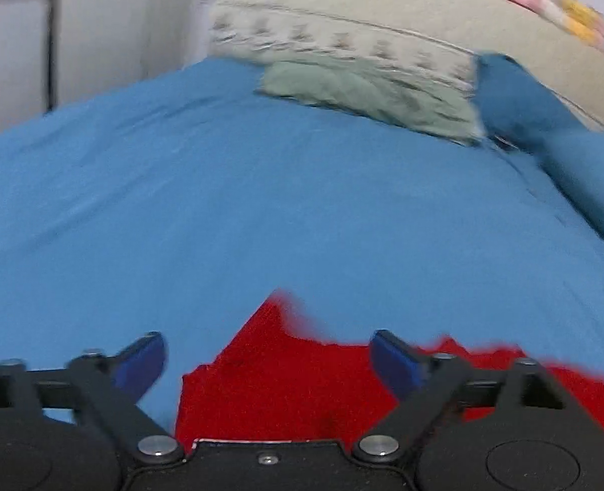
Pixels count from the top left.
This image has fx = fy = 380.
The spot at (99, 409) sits seven centimetres from the camera.
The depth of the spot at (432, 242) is forty-four centimetres.
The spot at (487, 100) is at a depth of one hundred twelve centimetres.
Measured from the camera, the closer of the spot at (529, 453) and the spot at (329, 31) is the spot at (529, 453).
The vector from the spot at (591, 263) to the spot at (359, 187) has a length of forty-four centimetres.
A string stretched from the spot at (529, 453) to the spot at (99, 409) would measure nine centimetres.
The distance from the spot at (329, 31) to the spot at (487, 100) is sixty-one centimetres.
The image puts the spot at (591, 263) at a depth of fifty centimetres.
